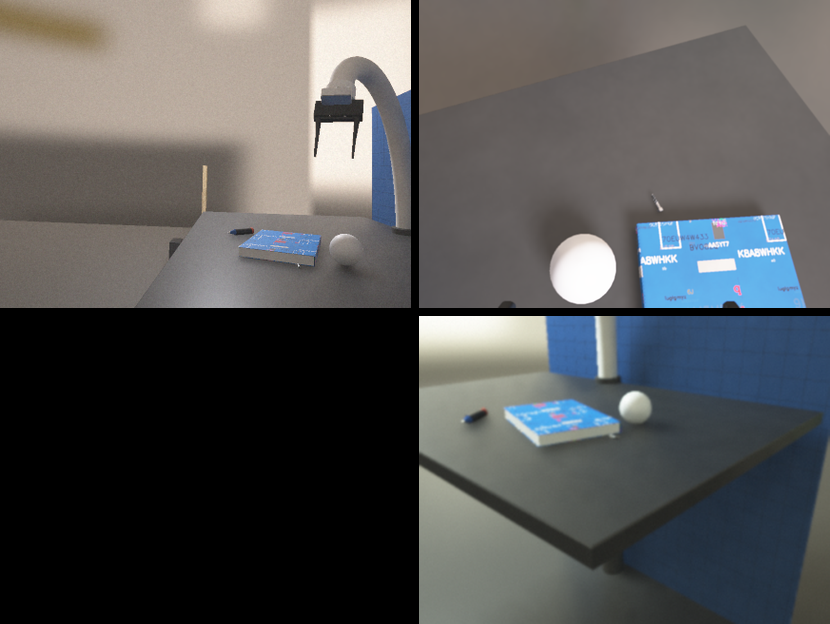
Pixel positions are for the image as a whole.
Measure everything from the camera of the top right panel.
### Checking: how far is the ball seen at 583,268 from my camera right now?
11 in.

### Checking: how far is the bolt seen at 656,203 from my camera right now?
14 in.

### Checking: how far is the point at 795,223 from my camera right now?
15 in.

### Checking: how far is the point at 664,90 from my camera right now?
18 in.

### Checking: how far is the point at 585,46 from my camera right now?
58 in.

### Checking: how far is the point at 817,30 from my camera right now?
64 in.

